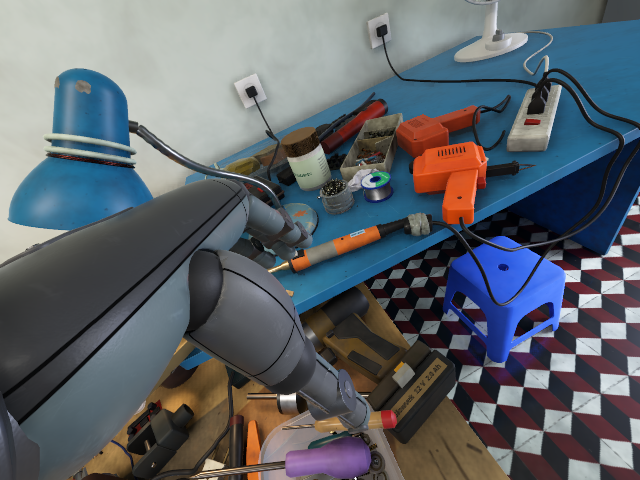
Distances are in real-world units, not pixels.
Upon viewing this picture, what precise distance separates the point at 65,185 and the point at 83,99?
8.8cm

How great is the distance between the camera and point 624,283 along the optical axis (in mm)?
927

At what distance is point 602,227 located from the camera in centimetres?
97.4

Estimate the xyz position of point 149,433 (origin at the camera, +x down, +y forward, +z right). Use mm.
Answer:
(274, 375, -242)

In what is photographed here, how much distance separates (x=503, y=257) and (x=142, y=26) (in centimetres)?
127.8

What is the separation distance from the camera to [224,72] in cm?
87.5

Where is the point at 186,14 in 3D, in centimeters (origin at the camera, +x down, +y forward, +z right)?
(-65.9, 77.3, -39.0)

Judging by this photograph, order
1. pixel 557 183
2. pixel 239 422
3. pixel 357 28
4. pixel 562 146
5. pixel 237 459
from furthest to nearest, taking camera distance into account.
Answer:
pixel 557 183 > pixel 357 28 > pixel 562 146 > pixel 239 422 > pixel 237 459

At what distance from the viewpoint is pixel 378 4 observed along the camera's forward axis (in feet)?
3.04

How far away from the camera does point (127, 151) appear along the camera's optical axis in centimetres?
30.4

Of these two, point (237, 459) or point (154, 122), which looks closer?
point (237, 459)

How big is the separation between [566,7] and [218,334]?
191.3 cm

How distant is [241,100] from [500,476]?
108.8cm

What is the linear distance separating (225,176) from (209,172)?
32mm

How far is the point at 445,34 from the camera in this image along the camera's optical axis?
106.2cm

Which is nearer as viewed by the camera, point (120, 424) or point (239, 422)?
point (120, 424)

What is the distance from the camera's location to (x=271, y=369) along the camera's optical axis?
3.89 inches

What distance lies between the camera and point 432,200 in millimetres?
436

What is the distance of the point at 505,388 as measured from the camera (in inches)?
32.44

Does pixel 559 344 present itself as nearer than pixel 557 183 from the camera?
Yes

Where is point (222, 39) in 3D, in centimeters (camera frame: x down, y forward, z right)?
(-62.9, 83.0, -30.6)

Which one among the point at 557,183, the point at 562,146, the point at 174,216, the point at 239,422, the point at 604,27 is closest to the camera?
the point at 174,216

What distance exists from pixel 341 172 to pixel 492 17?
2.637 feet
